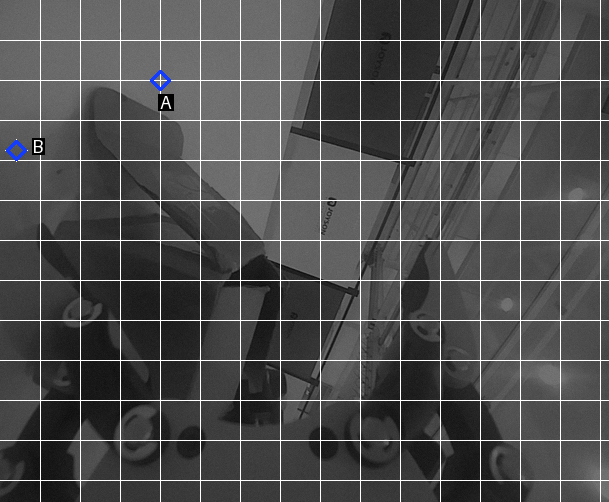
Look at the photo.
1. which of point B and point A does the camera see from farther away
point A
